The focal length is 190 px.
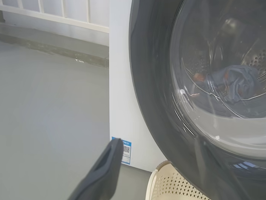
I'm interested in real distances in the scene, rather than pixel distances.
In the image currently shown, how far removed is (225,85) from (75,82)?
75.2 cm

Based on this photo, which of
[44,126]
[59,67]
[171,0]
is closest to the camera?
[171,0]

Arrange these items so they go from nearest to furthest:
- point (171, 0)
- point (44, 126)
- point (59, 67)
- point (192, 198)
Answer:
1. point (171, 0)
2. point (192, 198)
3. point (44, 126)
4. point (59, 67)

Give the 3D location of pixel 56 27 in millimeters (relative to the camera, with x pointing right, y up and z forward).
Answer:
(-465, 451, 1244)

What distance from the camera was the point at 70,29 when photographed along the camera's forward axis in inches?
48.09

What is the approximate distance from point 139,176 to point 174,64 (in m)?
0.389

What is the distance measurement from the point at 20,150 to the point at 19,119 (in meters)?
0.167

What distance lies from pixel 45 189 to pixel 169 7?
559 millimetres

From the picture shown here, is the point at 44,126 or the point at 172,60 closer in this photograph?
the point at 172,60

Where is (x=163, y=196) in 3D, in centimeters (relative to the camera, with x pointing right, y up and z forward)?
(9.0, -28.5, 52.8)

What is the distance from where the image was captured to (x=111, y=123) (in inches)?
21.07

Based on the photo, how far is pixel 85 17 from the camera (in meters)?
1.131

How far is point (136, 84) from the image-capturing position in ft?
1.346

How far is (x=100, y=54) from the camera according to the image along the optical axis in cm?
111.7

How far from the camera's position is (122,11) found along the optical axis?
37.5cm

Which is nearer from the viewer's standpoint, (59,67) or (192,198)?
(192,198)

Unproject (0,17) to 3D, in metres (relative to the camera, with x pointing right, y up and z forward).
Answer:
(-0.846, 0.532, 1.321)

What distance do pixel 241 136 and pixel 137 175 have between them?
34.6 centimetres

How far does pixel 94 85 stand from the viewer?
0.981 metres

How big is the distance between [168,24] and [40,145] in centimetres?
58.5

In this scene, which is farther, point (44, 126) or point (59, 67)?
point (59, 67)

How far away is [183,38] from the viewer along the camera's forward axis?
1.233 ft

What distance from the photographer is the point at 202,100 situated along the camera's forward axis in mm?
433
